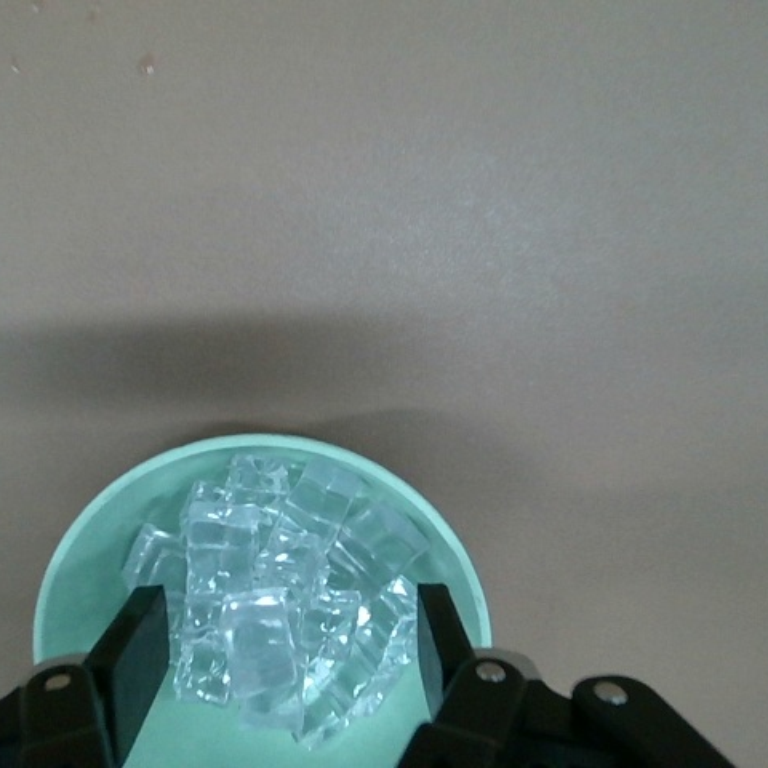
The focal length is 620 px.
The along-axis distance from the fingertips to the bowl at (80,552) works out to 24mm.
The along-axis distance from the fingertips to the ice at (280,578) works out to 44mm.
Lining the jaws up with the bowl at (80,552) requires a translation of 65mm to the left and 7mm up.
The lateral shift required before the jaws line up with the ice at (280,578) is 6mm to the left.
